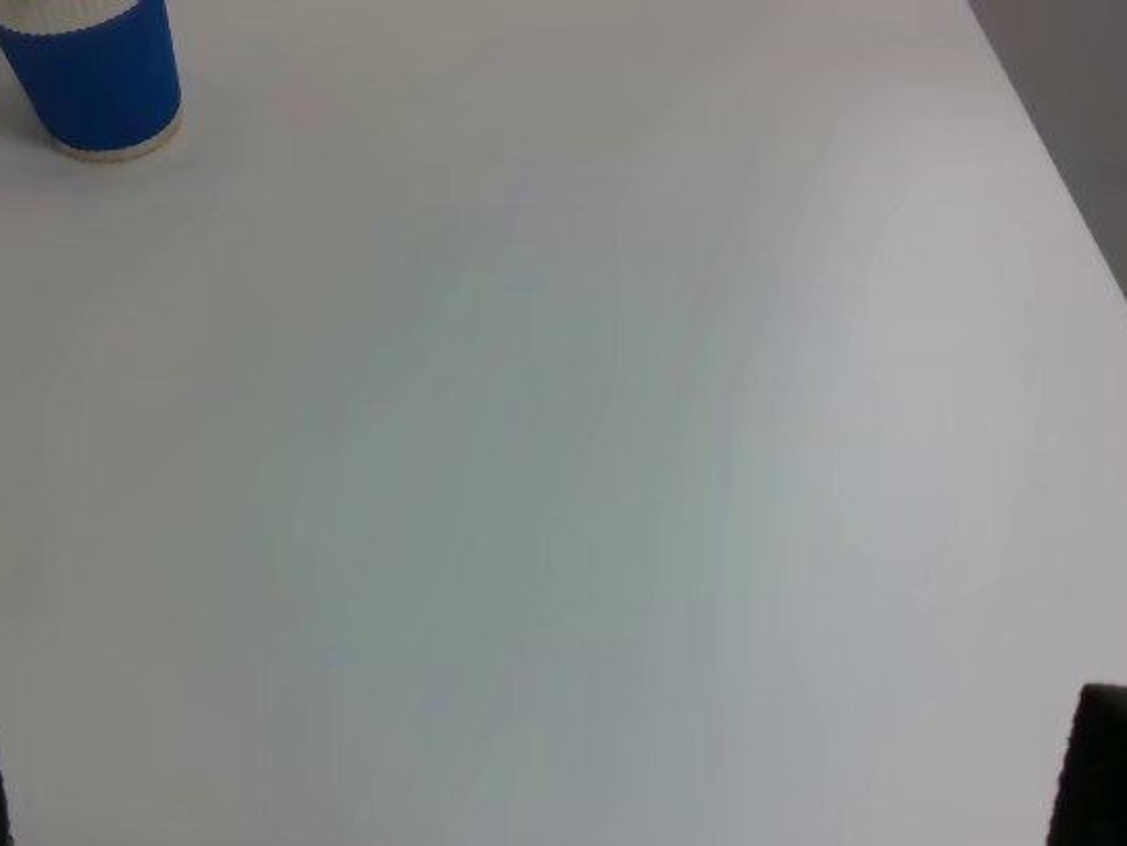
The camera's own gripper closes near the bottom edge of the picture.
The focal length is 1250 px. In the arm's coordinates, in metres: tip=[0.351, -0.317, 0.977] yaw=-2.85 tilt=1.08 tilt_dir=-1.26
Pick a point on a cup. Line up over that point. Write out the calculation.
Cup: pixel (82, 71)
Where the gripper would land: below the picture
Error right in the picture ~ -0.163 m
Error up in the picture ~ 0.372 m
Picture right, in the arm's axes = (cos(yaw), sin(yaw)) = (cos(-2.85), sin(-2.85)) = (-0.958, -0.287)
Picture up, in the arm's axes = (-sin(yaw), cos(yaw)) = (0.287, -0.958)
Move = error right * picture right + error up * picture up = -0.163 * (-0.958, -0.287) + 0.372 * (0.287, -0.958) = (0.263, -0.310) m
Target = tip + move = (0.351, -0.317) + (0.263, -0.310) = (0.614, -0.627) m
Distance to move = sqrt(0.263**2 + (-0.310)**2) = 0.407 m
Lined up before the move (within 0.02 m)? 0.407 >= 0.02, so no
